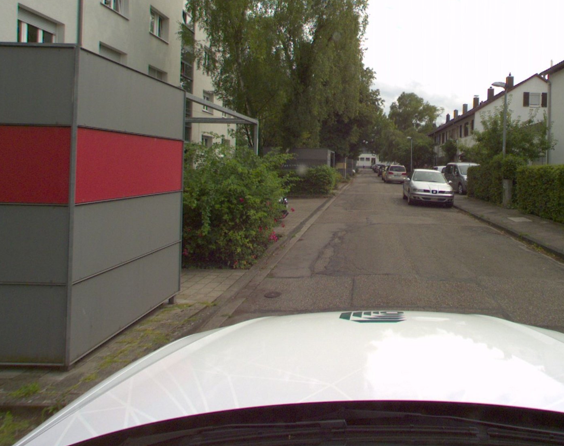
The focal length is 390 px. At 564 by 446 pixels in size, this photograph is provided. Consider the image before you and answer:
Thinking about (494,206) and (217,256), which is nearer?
(217,256)

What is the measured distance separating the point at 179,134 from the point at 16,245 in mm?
1764

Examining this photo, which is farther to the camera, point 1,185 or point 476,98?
point 476,98

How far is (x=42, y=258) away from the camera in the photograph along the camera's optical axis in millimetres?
3262

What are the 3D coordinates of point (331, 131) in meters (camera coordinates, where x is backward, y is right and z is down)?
(-32.90, 4.36, -7.69)

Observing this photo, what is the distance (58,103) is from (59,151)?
0.34 m

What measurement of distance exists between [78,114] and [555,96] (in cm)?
1944

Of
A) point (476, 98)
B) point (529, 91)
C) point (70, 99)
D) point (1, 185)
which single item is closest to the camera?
point (70, 99)

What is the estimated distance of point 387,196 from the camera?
18.1 m

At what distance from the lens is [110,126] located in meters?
3.40

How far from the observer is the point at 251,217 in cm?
679

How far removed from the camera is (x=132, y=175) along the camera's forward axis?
3.77 m

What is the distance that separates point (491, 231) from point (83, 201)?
8.46 meters

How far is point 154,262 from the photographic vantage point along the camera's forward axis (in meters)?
4.24

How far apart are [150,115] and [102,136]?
0.72 meters

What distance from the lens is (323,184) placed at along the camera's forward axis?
727 inches

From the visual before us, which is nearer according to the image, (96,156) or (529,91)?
(96,156)

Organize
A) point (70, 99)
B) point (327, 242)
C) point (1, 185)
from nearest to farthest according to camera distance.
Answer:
1. point (70, 99)
2. point (1, 185)
3. point (327, 242)

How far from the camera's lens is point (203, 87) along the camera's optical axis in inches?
989

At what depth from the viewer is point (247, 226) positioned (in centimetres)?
649

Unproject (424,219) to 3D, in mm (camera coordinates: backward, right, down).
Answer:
(-10656, 4075, -60)

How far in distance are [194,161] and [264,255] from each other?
228 centimetres

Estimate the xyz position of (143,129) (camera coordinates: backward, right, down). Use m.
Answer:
(-3.82, -1.21, -0.85)
